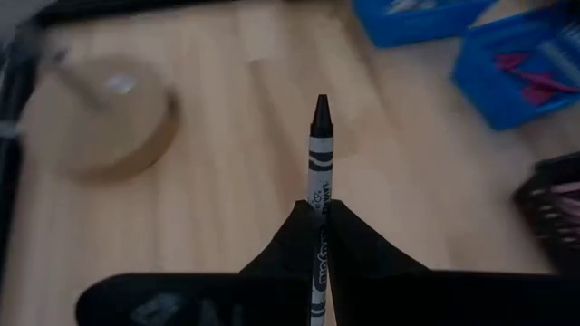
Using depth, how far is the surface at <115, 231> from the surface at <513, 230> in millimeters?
369 mm
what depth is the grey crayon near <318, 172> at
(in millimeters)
93 mm
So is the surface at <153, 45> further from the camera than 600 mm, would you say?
no
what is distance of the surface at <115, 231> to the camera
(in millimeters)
265 mm
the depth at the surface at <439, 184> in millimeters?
292 mm
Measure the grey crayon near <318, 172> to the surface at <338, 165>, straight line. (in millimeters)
209 mm
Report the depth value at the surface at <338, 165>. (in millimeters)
299 mm
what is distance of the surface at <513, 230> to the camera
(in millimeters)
273 mm
